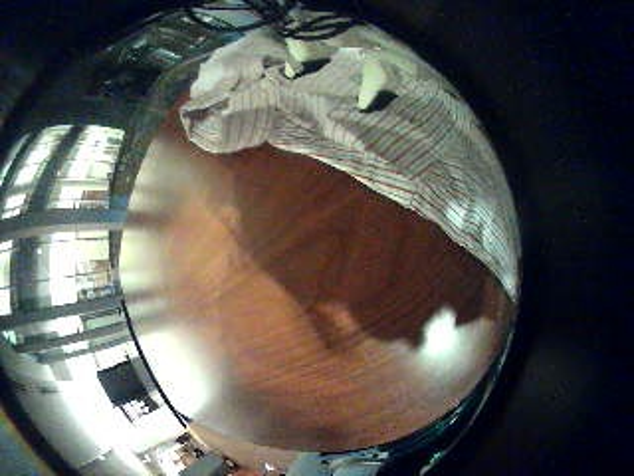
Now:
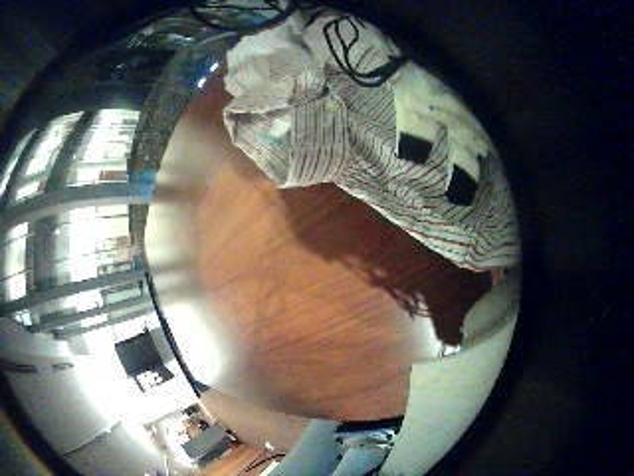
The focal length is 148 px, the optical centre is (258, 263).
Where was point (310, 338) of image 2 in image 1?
[272, 376]
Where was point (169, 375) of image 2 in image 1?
[155, 405]
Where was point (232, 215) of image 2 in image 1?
[192, 254]
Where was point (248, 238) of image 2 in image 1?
[207, 279]
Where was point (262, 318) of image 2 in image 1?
[226, 356]
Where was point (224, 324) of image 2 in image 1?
[195, 359]
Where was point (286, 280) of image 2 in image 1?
[243, 321]
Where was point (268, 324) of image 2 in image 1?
[232, 362]
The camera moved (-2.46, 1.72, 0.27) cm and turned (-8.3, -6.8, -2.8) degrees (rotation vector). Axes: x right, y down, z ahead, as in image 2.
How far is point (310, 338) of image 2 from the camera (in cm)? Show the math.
In image 1: (272, 376)
Lens distortion: too large to triangulate
Depth ≈ 12.1 cm
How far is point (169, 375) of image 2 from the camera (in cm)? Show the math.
In image 1: (155, 405)
Lens distortion: too large to triangulate
Depth ≈ 372.4 cm
